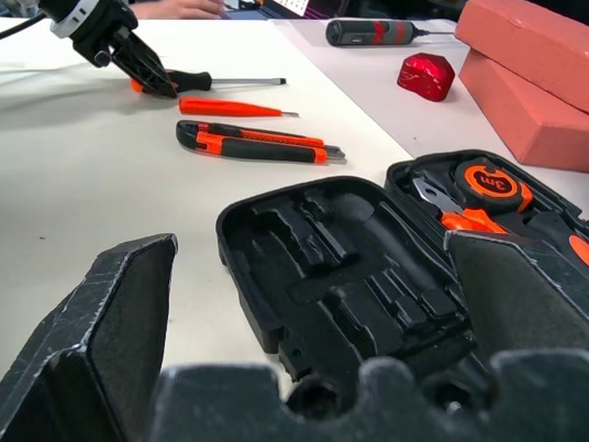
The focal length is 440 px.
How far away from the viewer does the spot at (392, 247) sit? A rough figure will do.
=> The spot at (392, 247) sits 296 millimetres from the camera.
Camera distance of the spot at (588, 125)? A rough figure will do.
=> The camera sees the spot at (588, 125) at a depth of 428 millimetres.
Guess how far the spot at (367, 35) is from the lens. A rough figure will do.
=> Looking through the camera, the spot at (367, 35) is about 624 millimetres away.
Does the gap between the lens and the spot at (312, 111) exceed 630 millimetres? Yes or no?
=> no
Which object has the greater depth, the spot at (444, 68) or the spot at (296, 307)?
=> Of the spot at (444, 68) and the spot at (296, 307), the one farther from the camera is the spot at (444, 68).
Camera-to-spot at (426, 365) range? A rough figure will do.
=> The depth at the spot at (426, 365) is 228 millimetres.
